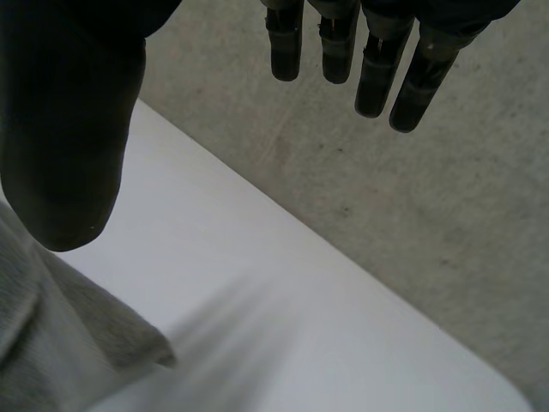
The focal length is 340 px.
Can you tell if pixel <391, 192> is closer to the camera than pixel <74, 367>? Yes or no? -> No.
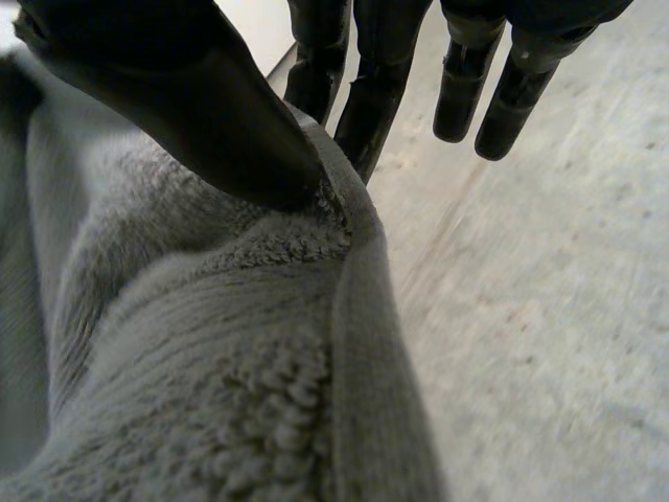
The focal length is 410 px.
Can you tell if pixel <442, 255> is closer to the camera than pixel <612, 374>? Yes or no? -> No.
